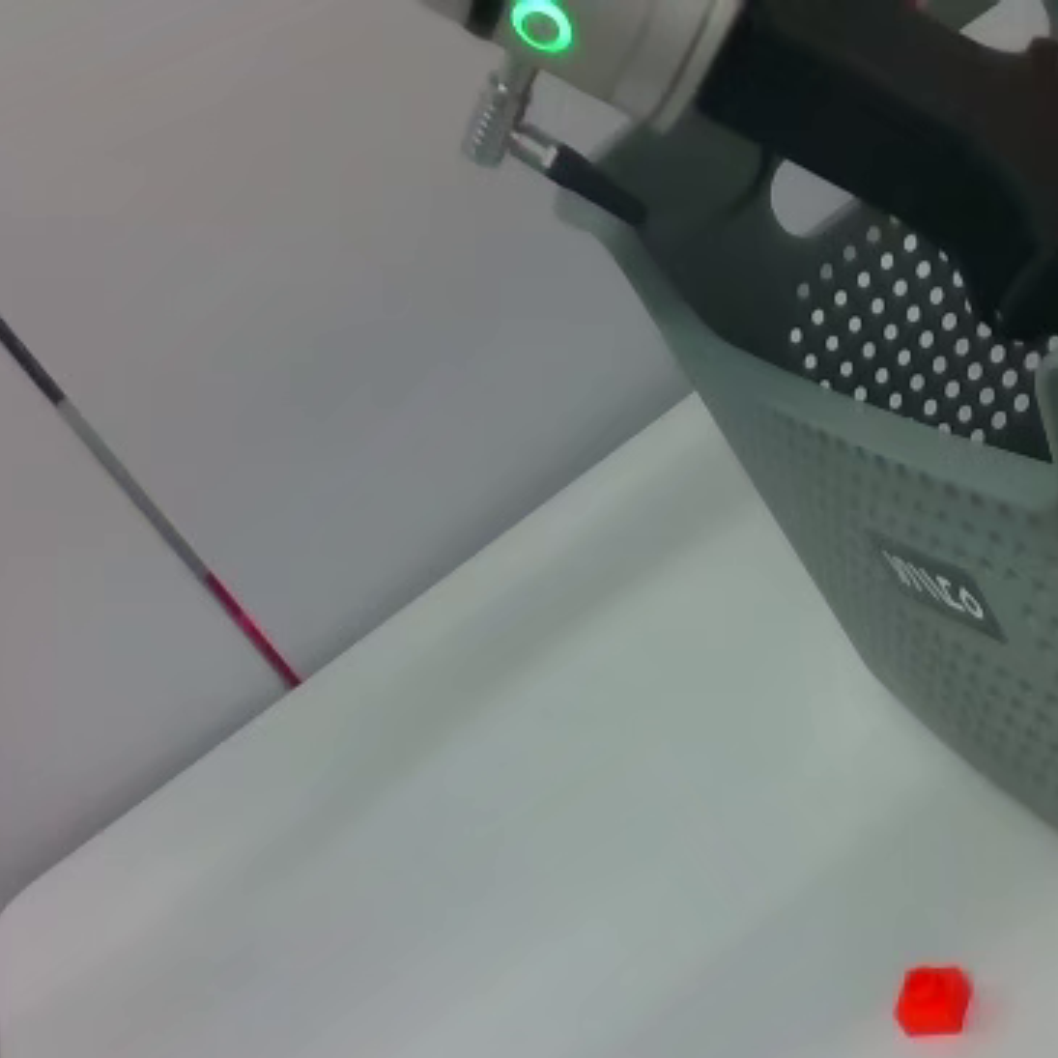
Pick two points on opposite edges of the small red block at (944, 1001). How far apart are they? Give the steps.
Physical size: about 2.0 cm
Opposite edges: (897, 1001), (972, 1001)
Size in the image = 972 - 897 = 75 px
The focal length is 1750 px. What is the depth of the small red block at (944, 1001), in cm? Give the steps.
Depth = focal length * physical size / size in the image = 1750 * 2.0 / 75 = 46.7 cm
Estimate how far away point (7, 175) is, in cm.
73.9
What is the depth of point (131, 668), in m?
0.836
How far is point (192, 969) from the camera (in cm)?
69.5
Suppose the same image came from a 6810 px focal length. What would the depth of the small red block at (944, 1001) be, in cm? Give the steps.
Depth = focal length * physical size / size in the image = 6810 * 2.0 / 75 = 181.6 cm
